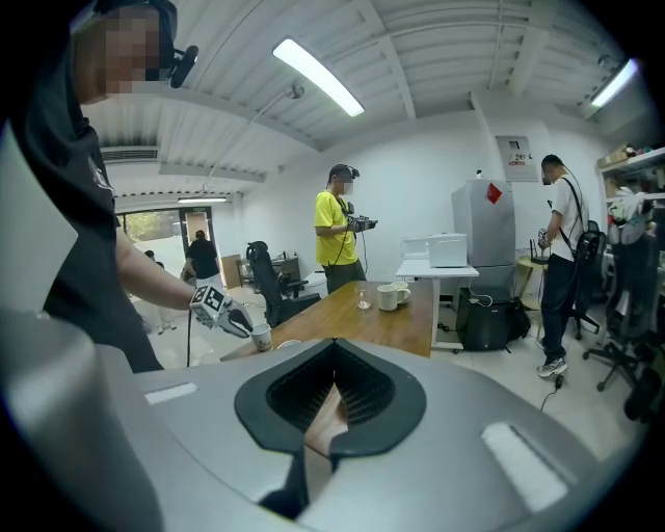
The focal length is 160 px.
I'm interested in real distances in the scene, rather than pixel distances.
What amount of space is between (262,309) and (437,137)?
3.81 meters

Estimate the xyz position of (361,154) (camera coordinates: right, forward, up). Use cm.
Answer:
(39.0, 215.8, 163.7)

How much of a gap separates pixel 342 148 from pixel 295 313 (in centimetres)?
256.4

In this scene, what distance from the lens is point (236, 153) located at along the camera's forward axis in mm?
2219

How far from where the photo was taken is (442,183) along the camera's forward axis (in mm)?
1667

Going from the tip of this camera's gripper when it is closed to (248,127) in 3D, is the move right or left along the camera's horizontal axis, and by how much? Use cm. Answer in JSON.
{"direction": "left", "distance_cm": 113.5}

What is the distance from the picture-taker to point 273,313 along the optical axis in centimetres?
125.2

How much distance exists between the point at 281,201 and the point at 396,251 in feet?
8.65

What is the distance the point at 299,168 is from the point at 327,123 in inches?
43.67

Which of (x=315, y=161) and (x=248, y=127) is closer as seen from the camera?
(x=248, y=127)

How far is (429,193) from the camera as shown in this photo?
1786 millimetres

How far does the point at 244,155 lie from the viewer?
235.9cm

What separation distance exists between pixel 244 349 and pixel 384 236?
2161 mm

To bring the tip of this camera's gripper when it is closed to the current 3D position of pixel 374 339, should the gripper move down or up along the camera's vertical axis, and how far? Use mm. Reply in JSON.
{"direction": "down", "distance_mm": 216}

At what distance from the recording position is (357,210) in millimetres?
2386

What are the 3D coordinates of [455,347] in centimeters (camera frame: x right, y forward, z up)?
(107.5, 109.8, -79.1)

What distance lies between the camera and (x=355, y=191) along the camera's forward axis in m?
2.34

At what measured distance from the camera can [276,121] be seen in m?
1.69

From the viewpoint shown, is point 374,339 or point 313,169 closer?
point 374,339

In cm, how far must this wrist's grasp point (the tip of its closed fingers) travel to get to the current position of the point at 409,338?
47.8

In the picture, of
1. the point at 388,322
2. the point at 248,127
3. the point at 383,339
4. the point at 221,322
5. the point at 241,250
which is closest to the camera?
the point at 221,322

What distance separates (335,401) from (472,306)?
1323 millimetres

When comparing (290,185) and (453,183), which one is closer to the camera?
(453,183)

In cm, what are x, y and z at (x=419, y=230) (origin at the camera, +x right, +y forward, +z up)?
(112.5, 195.8, 39.9)

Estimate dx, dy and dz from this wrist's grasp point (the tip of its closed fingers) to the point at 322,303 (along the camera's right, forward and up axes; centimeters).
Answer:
(-6.7, 74.3, -19.3)

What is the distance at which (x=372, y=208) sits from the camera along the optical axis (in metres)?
2.25

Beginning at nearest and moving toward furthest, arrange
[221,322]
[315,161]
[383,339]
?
[221,322] → [383,339] → [315,161]
